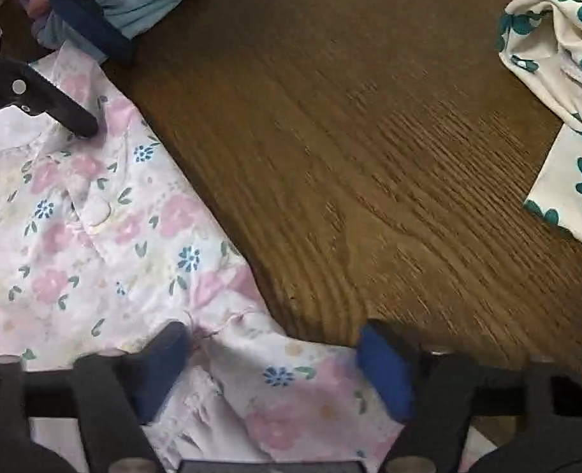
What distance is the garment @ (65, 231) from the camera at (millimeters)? It's 198 millimeters away.
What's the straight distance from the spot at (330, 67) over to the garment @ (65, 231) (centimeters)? Close to 15.0 centimeters.
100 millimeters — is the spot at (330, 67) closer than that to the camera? No
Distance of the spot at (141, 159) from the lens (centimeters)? I'd say 20.1 centimeters.
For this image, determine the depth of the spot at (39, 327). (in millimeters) Maybe 181 millimeters.
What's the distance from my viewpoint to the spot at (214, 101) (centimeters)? Somewhere near 22.9 centimeters.
